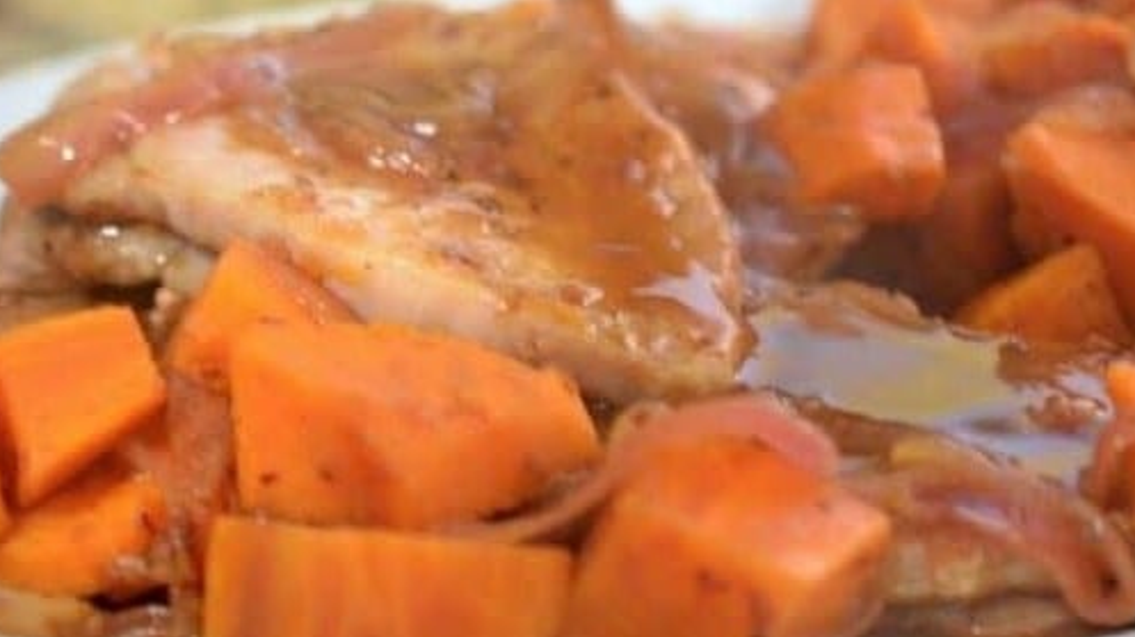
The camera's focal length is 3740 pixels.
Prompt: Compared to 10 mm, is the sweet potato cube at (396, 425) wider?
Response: yes

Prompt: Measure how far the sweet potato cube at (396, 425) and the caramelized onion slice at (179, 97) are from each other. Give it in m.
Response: ~0.075 m

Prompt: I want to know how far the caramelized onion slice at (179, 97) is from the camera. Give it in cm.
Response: ~45.3 cm

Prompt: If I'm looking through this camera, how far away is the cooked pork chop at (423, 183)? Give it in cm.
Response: ~44.4 cm

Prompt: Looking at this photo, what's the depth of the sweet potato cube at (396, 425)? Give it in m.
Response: ~0.394 m

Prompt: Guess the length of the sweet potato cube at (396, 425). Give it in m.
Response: ~0.038 m

